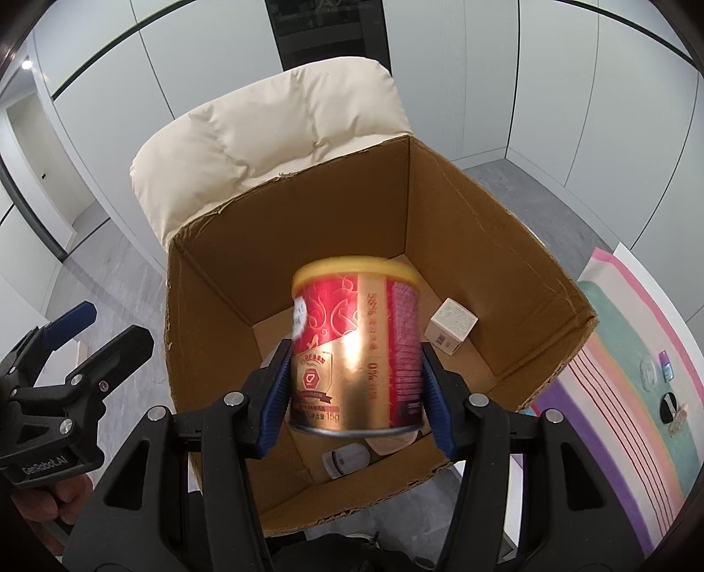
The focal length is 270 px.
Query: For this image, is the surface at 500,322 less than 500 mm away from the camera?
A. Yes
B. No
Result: A
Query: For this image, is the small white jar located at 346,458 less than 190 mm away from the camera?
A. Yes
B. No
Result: B
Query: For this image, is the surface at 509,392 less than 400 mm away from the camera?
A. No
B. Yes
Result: B
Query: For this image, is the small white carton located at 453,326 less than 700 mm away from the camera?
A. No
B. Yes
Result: B
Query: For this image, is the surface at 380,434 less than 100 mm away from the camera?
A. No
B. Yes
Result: B
